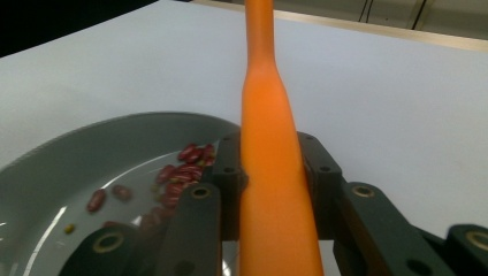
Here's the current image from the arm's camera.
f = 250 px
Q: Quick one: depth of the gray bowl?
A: It's 151 mm away.
